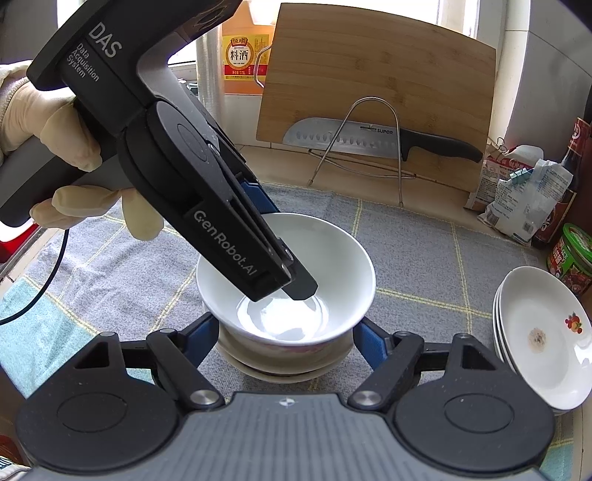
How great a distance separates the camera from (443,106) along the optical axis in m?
0.309

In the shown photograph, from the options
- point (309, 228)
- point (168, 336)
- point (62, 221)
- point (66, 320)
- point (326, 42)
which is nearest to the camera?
point (168, 336)

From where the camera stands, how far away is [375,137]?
0.348m

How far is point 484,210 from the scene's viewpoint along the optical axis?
379 millimetres

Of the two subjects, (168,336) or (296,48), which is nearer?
(168,336)

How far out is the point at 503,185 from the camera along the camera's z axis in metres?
0.321

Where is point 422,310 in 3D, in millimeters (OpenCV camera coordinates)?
(140, 59, 255)

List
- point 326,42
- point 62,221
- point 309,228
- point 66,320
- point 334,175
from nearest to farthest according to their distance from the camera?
point 62,221, point 309,228, point 66,320, point 326,42, point 334,175

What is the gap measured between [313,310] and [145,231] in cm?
11.8

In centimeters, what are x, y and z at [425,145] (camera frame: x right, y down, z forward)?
(19.3, -14.9, 32.5)

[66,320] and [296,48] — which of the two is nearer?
[66,320]

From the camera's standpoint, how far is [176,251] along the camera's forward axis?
0.995ft

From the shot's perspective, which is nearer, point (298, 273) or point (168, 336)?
point (168, 336)

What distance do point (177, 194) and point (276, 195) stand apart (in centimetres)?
31.6

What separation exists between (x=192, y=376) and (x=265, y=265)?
0.048 metres

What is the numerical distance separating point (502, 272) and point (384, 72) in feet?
1.074

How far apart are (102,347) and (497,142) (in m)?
0.587

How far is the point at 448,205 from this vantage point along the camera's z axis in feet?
1.303

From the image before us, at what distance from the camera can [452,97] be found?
29.9cm

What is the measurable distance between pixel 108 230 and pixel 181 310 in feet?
0.622

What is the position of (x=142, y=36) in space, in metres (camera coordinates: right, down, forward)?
(-0.051, -0.076, 0.064)

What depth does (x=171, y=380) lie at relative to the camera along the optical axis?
65mm

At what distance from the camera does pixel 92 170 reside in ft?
0.322
